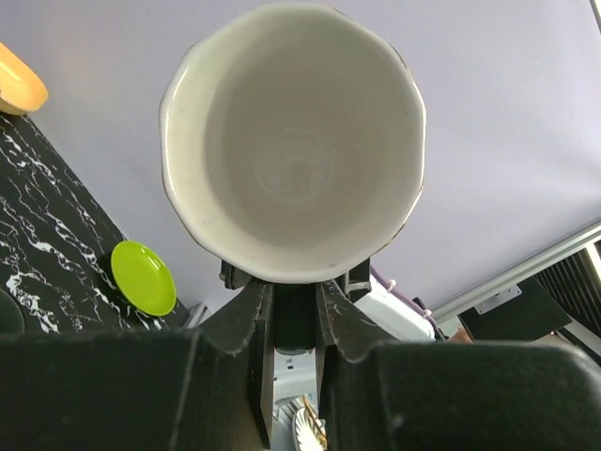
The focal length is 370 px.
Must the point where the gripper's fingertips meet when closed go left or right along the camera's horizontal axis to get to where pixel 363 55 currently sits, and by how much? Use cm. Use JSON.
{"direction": "right", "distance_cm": 2.1}

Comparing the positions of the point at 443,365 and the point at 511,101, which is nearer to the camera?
the point at 443,365

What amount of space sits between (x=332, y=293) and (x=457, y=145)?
68.7cm

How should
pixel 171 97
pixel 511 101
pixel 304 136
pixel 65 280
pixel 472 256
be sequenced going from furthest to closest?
pixel 472 256, pixel 511 101, pixel 65 280, pixel 304 136, pixel 171 97

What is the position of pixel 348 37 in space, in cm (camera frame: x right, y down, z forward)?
(1.4, -5.6, 10.7)

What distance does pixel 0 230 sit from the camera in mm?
469

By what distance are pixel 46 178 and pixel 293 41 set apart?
0.640 meters

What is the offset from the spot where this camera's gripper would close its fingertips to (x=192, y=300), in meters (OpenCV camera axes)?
(-0.242, 0.140, 0.670)

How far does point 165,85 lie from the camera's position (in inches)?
27.22

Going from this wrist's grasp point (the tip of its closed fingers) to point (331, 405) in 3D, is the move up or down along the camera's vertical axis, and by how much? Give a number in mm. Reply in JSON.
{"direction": "down", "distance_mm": 21}

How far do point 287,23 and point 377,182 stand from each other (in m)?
0.055

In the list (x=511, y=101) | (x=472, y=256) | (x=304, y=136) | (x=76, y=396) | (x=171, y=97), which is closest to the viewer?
(x=76, y=396)

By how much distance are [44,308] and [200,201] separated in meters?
0.473

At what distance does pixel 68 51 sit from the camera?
675mm

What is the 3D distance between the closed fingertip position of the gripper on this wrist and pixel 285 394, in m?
0.404

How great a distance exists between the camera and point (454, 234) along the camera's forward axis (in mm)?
762

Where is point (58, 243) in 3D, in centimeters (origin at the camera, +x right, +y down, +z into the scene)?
(-36.4, 2.2, 54.3)

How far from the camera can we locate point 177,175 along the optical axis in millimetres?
109

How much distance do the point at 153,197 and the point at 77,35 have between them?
0.324m

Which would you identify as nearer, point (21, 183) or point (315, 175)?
point (315, 175)

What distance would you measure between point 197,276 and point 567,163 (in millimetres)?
796

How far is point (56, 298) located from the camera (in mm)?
488

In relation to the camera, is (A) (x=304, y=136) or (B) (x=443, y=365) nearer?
(B) (x=443, y=365)

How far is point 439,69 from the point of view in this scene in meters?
0.662

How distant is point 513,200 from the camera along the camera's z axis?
0.740 metres

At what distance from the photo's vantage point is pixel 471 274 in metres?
0.791

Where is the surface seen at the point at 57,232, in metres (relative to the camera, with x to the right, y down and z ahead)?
(-0.372, 0.005, 0.552)
